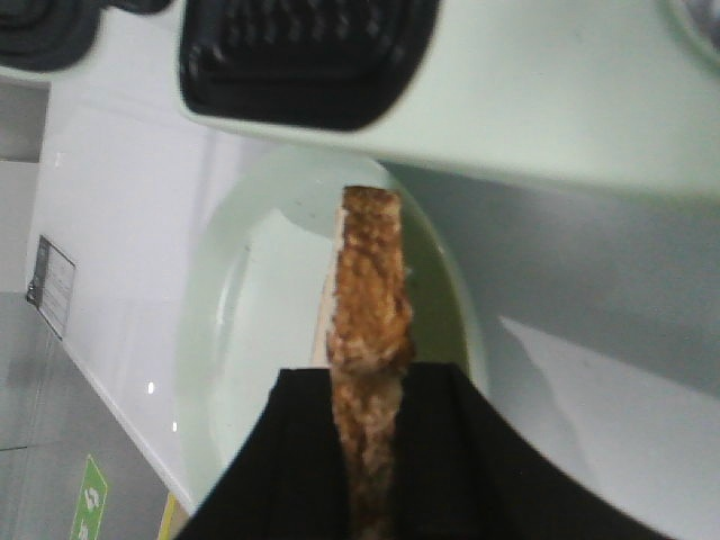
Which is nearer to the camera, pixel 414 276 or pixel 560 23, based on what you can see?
pixel 560 23

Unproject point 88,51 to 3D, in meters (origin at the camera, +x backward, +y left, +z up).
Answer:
(-0.217, 0.104, 0.080)

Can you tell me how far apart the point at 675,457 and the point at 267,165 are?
0.575 ft

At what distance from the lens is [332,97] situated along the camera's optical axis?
148 mm

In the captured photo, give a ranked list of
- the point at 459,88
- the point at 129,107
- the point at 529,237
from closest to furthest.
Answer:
1. the point at 459,88
2. the point at 529,237
3. the point at 129,107

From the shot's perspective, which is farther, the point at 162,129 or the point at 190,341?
the point at 162,129

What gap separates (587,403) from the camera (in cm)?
15.0

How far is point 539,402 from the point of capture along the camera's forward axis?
0.158m

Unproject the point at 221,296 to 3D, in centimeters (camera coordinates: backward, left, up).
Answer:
(-28.0, 6.9, -2.0)

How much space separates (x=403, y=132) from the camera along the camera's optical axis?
129 millimetres

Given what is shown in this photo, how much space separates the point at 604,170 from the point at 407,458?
0.058 metres

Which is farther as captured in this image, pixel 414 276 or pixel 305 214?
pixel 305 214

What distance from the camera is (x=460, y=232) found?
183mm

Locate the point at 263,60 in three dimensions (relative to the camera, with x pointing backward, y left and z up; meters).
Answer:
(-0.176, 0.029, 0.062)

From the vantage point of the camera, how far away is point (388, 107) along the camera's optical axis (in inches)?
5.20

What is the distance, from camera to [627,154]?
0.092 meters

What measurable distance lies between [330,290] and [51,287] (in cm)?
46.4

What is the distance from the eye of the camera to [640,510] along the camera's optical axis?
0.459 feet

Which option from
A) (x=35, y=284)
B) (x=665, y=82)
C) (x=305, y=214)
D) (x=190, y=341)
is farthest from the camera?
(x=35, y=284)

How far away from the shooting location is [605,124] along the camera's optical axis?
9.4cm

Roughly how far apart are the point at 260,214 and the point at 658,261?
17.2 cm

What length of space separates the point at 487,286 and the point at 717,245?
62 millimetres

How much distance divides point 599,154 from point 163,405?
1.005ft
